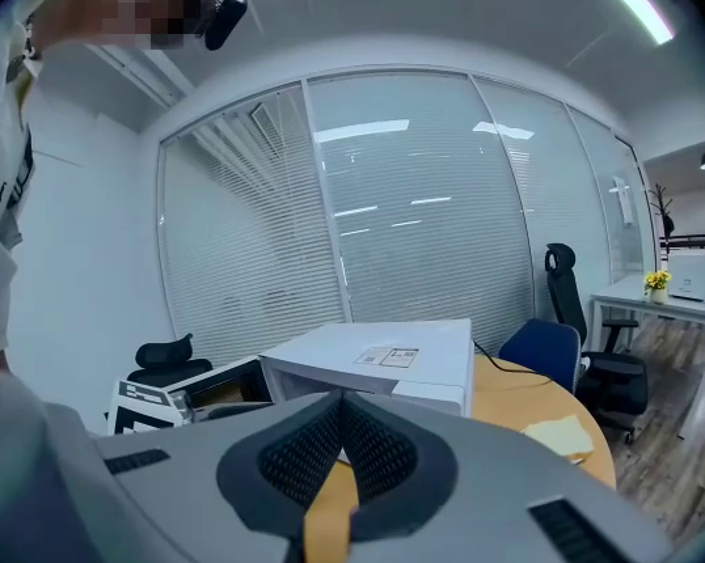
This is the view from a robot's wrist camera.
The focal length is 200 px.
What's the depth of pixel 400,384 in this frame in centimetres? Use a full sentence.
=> In this image, the depth of pixel 400,384 is roughly 23.4 cm.
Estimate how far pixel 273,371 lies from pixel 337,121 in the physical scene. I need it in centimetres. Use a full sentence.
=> In the real scene, pixel 337,121 and pixel 273,371 are separated by 126.3 cm, point to point.
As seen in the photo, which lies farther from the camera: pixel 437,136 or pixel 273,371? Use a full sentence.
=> Ranking pixel 437,136 and pixel 273,371 by depth, the farther comes out as pixel 437,136.
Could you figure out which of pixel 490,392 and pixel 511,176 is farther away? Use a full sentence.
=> Of pixel 490,392 and pixel 511,176, the one with the larger depth is pixel 511,176.
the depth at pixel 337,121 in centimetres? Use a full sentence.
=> From where the picture was taken, pixel 337,121 is about 95.9 cm away.
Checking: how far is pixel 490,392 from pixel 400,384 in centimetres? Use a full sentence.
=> As the crow flies, pixel 490,392 to pixel 400,384 is 50.9 cm.
